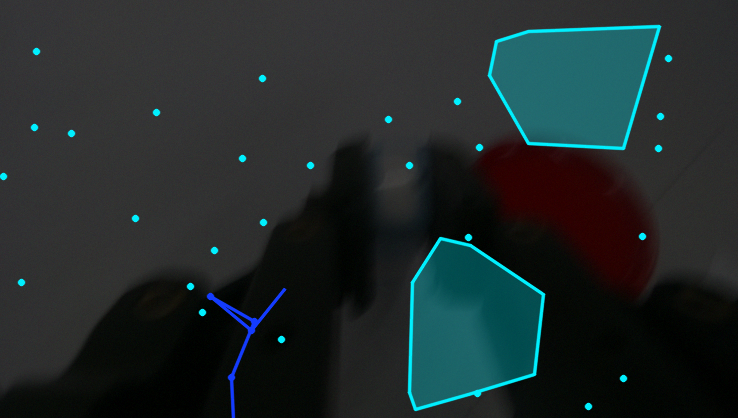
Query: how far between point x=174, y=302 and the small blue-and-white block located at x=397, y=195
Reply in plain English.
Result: As the crow flies, point x=174, y=302 to the small blue-and-white block located at x=397, y=195 is 6.1 cm.
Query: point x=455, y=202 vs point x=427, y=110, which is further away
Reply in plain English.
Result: In terms of distance to the camera, between point x=455, y=202 and point x=427, y=110 the larger belongs to point x=427, y=110.
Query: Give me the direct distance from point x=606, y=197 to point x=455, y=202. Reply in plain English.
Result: The actual distance between point x=606, y=197 and point x=455, y=202 is close to 10.0 cm.
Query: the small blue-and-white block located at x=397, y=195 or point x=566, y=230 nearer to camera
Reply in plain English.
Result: Looking at the small blue-and-white block located at x=397, y=195 and point x=566, y=230, the camera sits closer to the small blue-and-white block located at x=397, y=195.
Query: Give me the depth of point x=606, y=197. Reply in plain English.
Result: From the lens, point x=606, y=197 is about 14.9 cm away.
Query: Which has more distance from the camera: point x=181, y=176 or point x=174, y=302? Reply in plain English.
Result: Ranking point x=174, y=302 and point x=181, y=176 by depth, the farther comes out as point x=181, y=176.
